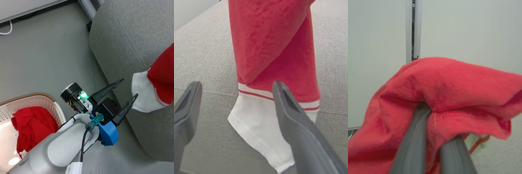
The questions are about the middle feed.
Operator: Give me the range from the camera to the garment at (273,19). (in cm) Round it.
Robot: 14 cm.
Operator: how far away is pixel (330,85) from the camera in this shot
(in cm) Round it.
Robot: 28 cm.
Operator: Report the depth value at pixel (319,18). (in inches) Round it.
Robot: 18 in.
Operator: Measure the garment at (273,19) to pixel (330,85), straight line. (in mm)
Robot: 175 mm.
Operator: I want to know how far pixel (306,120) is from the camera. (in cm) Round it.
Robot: 8 cm.
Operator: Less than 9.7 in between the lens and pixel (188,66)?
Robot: No.
